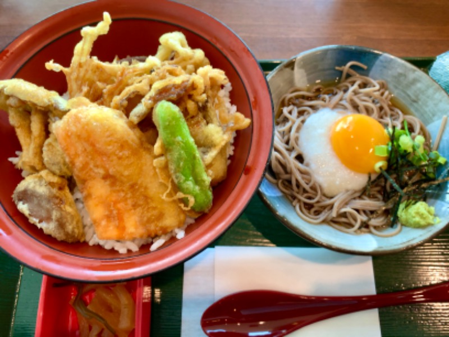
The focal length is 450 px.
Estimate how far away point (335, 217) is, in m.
0.330
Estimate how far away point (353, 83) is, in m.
0.368
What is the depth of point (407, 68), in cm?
34.1
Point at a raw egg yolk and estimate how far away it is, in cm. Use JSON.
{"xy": [358, 141], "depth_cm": 33.0}
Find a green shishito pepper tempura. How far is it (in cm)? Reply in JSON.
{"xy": [183, 155], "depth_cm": 24.9}
